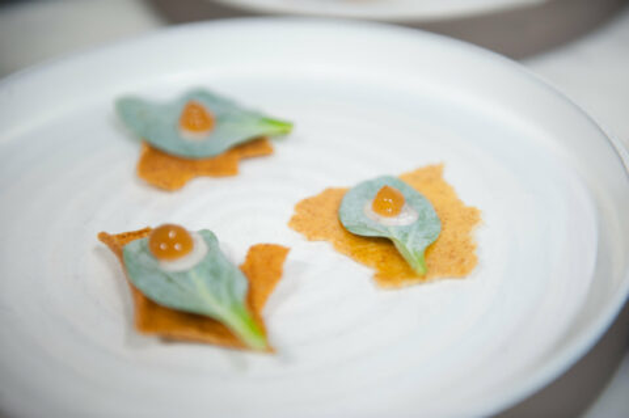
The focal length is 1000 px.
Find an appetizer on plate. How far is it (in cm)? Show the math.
Location: (396, 227)
Endpoints: (295, 212), (472, 237)
Apparent span = √((472 - 295)² + (237 - 212)²) = 179 px
Real span ≈ 5.1 cm
Depth = focal length × real span / apparent span = 1000 × 5.1 / 179 = 28.5 cm
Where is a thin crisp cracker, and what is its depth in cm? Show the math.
Location: (199, 324)
Endpoints: (134, 302), (273, 290)
Apparent span = √((273 - 134)² + (302 - 290)²) = 140 px
Real span ≈ 3.6 cm
Depth = focal length × real span / apparent span = 1000 × 3.6 / 140 = 25.7 cm
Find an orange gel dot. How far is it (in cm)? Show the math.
Location: (169, 243)
Endpoints: (148, 243), (193, 243)
Apparent span = 193 - 148 = 45 px
Real span ≈ 1.2 cm
Depth = focal length × real span / apparent span = 1000 × 1.2 / 45 = 26.7 cm
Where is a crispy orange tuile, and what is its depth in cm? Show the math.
Location: (381, 249)
Endpoints: (288, 224), (472, 237)
Apparent span = √((472 - 288)² + (237 - 224)²) = 184 px
Real span ≈ 5.3 cm
Depth = focal length × real span / apparent span = 1000 × 5.3 / 184 = 28.8 cm
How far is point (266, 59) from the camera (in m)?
0.37
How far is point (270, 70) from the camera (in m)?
0.37
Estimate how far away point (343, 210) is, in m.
0.29
